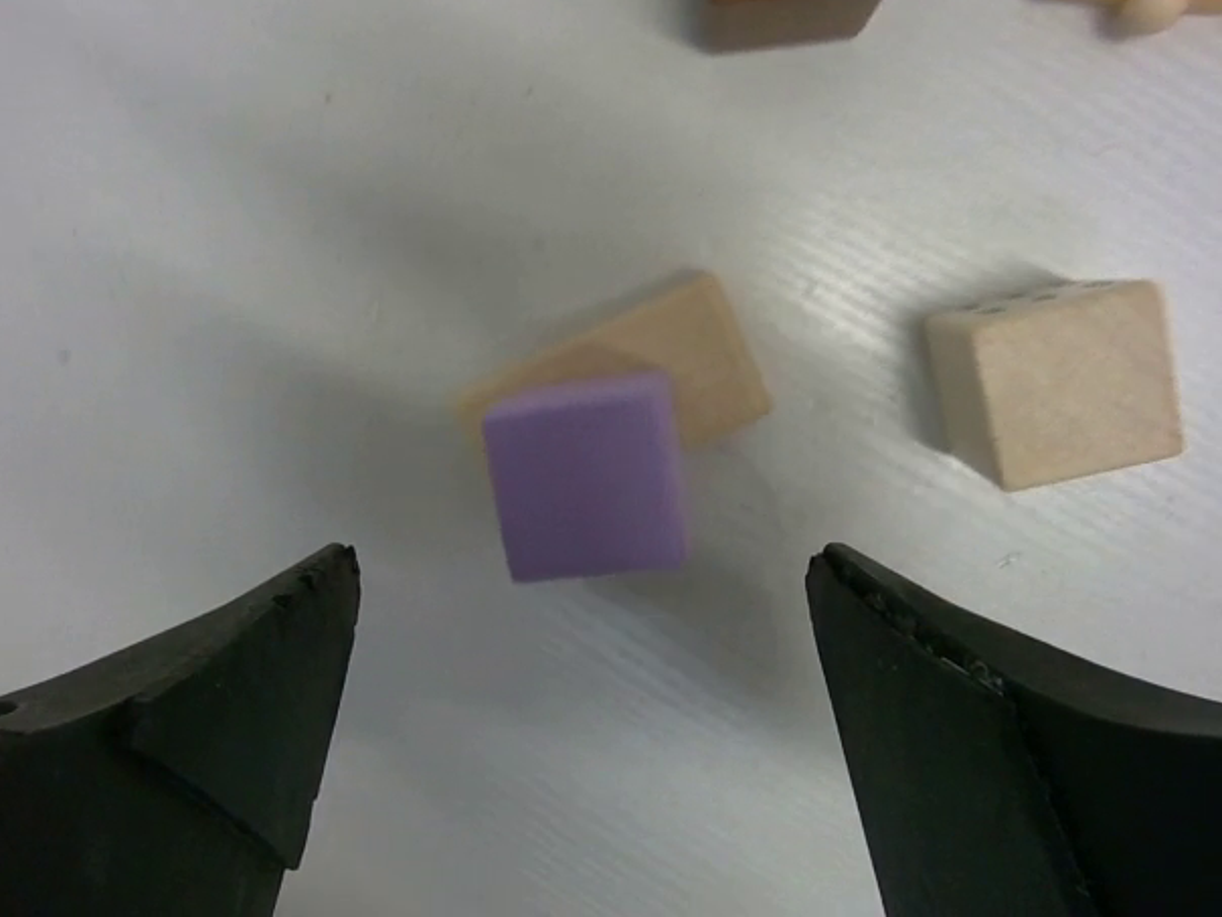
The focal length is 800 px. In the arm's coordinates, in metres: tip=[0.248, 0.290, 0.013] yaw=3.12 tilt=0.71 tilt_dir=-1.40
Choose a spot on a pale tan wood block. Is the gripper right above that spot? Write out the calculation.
Pale tan wood block: at (715, 347)
Going straight down, the gripper lands at: (582, 561)
Gap right in the image: about 0.024 m
Gap up in the image: about 0.040 m
Image right, in the arm's axes = (cos(yaw), sin(yaw)) = (cos(3.12), sin(3.12)) = (-1.000, 0.022)
Image up, in the arm's axes = (-sin(yaw), cos(yaw)) = (-0.022, -1.000)
Move = gap right * image right + gap up * image up = 0.024 * (-1.000, 0.022) + 0.040 * (-0.022, -1.000) = (-0.025, -0.039) m
Goal = tip + move = (0.248, 0.290) + (-0.025, -0.039) = (0.223, 0.251) m
Distance to move = sqrt((-0.025)^2 + (-0.039)^2) = 0.046 m
Lined up (within 0.02 m)? 0.046 >= 0.02, so no
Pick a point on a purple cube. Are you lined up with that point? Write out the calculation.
Purple cube: at (587, 476)
Going straight down, the gripper lands at: (582, 561)
Gap right in the image: about 0.005 m
Gap up in the image: about 0.020 m
Image right, in the arm's axes = (cos(yaw), sin(yaw)) = (cos(3.12), sin(3.12)) = (-1.000, 0.022)
Image up, in the arm's axes = (-sin(yaw), cos(yaw)) = (-0.022, -1.000)
Move = gap right * image right + gap up * image up = 0.005 * (-1.000, 0.022) + 0.020 * (-0.022, -1.000) = (-0.005, -0.020) m
Goal = tip + move = (0.248, 0.290) + (-0.005, -0.020) = (0.243, 0.270) m
Distance to move = sqrt((-0.005)^2 + (-0.020)^2) = 0.021 m
Lined up (within 0.02 m)? 0.021 >= 0.02, so no
